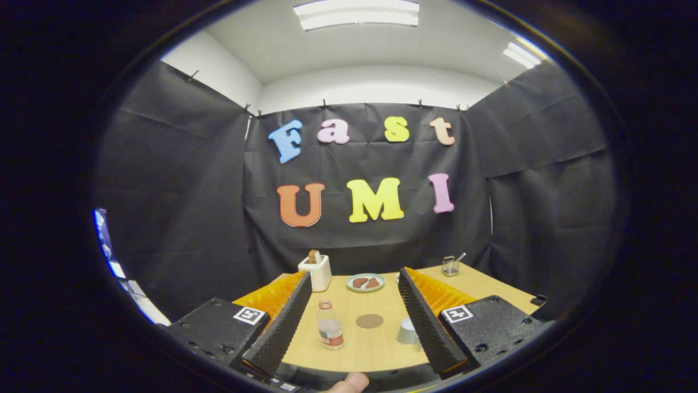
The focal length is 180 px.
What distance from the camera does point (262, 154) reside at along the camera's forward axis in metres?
1.124

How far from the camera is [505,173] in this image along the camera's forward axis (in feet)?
3.033

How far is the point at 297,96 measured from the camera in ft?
4.453

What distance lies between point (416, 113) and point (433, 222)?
98.5 cm

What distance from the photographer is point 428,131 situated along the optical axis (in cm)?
119.2

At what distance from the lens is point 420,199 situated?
43.92 inches

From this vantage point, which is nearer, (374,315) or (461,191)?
(374,315)

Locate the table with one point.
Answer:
(381, 349)

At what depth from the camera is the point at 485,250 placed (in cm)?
107.1

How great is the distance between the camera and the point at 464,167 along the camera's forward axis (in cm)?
115.8

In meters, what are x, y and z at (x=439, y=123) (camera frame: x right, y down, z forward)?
(0.697, -0.754, 1.208)

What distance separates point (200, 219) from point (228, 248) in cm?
26.8

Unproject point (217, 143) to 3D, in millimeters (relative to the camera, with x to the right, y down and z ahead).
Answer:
(-863, -437, 825)

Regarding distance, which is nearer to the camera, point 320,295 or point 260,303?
point 260,303

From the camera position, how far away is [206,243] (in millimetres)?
707

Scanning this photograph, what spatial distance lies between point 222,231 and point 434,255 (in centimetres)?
135.2

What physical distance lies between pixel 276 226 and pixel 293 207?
185 mm

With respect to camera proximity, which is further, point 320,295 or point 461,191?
point 461,191
